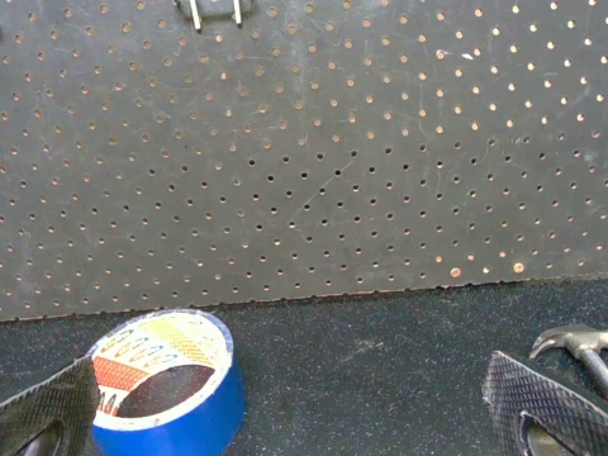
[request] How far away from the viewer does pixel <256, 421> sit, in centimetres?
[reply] 25.4 cm
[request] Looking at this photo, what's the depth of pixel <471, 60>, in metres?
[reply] 0.292 m
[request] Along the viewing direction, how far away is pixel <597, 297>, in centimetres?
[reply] 32.8 cm
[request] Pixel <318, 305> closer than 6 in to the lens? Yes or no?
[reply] No
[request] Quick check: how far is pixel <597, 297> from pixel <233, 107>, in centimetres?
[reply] 31.5 cm
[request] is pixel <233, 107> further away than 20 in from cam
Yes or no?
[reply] No
